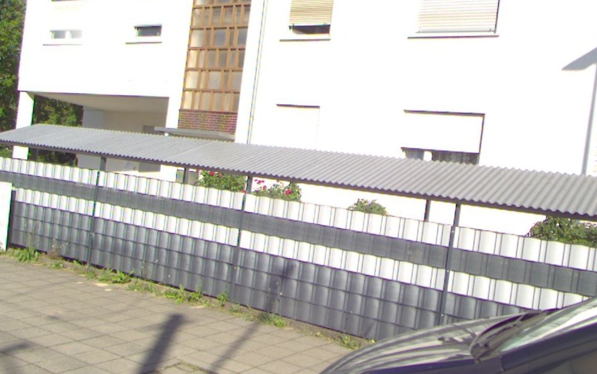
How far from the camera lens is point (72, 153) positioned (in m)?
8.82

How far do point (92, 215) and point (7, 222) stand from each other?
1.62 meters

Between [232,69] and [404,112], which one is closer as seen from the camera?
[404,112]

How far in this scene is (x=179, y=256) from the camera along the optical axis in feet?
24.8

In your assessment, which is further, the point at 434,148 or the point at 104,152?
the point at 434,148

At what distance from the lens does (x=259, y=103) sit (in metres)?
14.6

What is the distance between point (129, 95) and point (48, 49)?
3944 mm

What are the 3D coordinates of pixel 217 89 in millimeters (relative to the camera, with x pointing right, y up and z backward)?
(-2107, 2462, -16738)

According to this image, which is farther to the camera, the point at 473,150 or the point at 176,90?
the point at 176,90

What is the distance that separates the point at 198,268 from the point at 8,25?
29.2 metres

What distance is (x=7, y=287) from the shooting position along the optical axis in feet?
24.1

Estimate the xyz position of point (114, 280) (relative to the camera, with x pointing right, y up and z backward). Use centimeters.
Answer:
(-229, -113, -791)

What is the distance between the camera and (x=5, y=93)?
34102 mm

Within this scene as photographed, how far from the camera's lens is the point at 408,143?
40.9 ft

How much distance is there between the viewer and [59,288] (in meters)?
7.48

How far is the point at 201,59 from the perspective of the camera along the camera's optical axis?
633 inches

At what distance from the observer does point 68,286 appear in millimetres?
7610

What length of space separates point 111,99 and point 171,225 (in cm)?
1177

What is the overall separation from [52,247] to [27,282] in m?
1.30

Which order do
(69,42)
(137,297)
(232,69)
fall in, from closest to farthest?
(137,297) → (232,69) → (69,42)

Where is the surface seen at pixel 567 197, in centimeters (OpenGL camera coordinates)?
(239, -9, -531)

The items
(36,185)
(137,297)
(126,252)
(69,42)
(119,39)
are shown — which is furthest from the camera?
(69,42)

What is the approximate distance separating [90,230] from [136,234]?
928mm
